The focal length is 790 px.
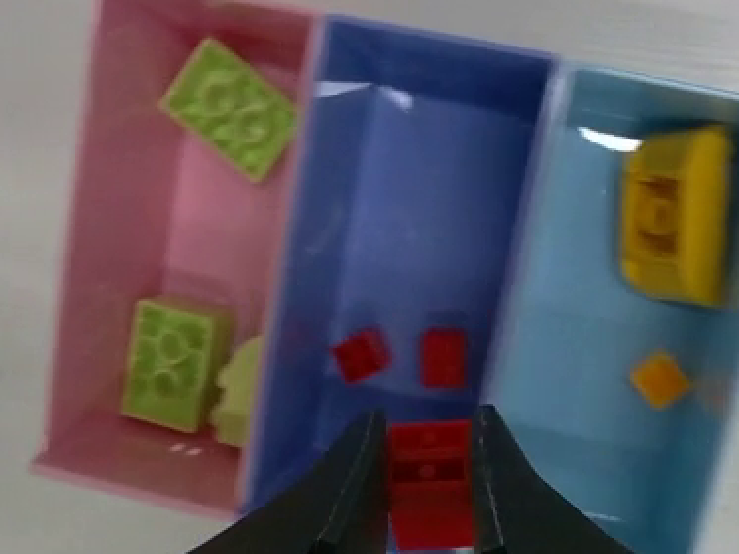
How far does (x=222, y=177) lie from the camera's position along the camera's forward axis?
327mm

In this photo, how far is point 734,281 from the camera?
0.254 meters

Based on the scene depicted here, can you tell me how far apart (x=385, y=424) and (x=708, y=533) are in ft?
0.736

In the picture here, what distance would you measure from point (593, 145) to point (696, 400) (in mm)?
103

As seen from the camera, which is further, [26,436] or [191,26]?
[26,436]

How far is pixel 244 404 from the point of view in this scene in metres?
0.297

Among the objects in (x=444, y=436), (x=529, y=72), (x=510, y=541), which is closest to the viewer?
(x=510, y=541)

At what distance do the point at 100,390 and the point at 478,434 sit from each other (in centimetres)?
21.7

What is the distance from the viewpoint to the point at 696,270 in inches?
10.12

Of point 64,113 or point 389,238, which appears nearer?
point 389,238

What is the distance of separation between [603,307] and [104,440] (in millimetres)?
195

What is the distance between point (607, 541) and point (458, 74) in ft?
0.739

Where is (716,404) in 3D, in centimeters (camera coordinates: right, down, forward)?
(11.3, 4.2, 24.3)

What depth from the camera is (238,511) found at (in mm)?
259

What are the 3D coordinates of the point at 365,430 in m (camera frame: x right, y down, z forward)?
(-0.001, 0.025, 0.128)

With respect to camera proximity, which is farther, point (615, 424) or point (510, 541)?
point (615, 424)

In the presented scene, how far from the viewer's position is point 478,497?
0.096 m

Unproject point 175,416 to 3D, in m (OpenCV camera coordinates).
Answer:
(-0.076, 0.055, 0.316)

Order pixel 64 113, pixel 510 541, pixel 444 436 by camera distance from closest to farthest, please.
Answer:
pixel 510 541 < pixel 444 436 < pixel 64 113

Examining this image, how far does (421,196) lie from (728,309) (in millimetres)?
122

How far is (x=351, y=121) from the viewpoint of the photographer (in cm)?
28.9

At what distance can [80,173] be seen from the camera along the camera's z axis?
26.6 centimetres

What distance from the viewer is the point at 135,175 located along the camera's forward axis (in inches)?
11.76
